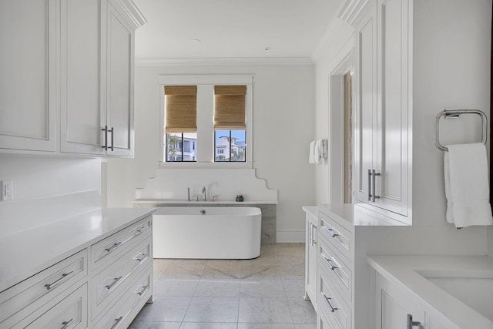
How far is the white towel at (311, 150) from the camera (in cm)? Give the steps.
Opposite edges: (312, 140), (311, 163)
Real size: about 34.0 cm
Size in pixels = sqrt((312 - 311)^2 + (163 - 140)^2) = 23 px
Focal length: about 310 px
Depth = focal length * real size / size in pixels = 310 * 34.0 / 23 = 458.3 cm
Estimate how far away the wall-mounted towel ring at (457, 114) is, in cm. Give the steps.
Opposite edges: (434, 130), (487, 130)
Real size: about 24.1 cm
Size in pixels = 487 - 434 = 53 px
Depth = focal length * real size / size in pixels = 310 * 24.1 / 53 = 141.0 cm
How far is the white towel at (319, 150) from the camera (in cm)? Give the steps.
Opposite edges: (319, 139), (318, 163)
Real size: about 33.3 cm
Size in pixels = sqrt((319 - 318)^2 + (163 - 139)^2) = 24 px
Depth = focal length * real size / size in pixels = 310 * 33.3 / 24 = 430.1 cm
